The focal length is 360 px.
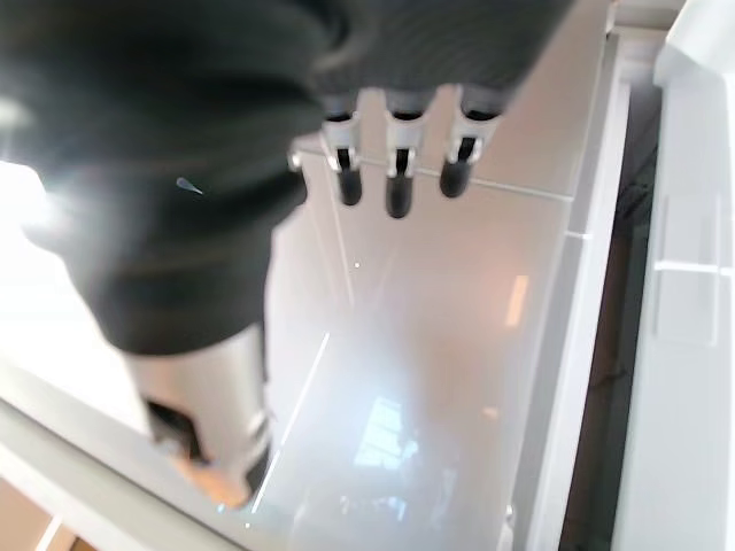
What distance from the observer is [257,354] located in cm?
8.5

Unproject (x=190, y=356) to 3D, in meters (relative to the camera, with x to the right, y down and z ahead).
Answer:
(-0.032, 0.013, 0.074)

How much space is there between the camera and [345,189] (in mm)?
193

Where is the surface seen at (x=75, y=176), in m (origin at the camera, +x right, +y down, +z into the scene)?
(-0.040, -0.017, 0.053)

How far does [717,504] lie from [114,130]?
428 millimetres

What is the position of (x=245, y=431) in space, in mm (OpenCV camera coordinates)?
(-26, 34, 90)

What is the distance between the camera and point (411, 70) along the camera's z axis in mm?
71

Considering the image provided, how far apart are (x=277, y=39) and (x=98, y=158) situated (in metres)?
0.030

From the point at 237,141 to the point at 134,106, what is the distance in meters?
0.014

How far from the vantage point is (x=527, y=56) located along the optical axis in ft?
0.239

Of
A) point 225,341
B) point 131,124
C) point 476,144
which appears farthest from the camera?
point 476,144

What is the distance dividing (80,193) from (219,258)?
22mm

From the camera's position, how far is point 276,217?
6.8 cm

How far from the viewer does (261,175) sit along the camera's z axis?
0.204ft

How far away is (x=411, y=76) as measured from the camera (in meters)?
0.072

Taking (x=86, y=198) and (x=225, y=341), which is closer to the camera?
(x=86, y=198)

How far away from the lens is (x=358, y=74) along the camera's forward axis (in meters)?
0.068

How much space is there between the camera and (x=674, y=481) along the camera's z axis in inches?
11.68

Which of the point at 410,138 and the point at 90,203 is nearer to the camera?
the point at 90,203

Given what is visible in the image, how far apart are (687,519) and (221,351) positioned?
394 mm

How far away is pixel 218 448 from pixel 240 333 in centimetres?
3.3

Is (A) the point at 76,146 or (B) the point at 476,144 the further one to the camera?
(B) the point at 476,144

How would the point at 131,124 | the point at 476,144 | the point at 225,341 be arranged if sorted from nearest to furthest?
the point at 131,124, the point at 225,341, the point at 476,144
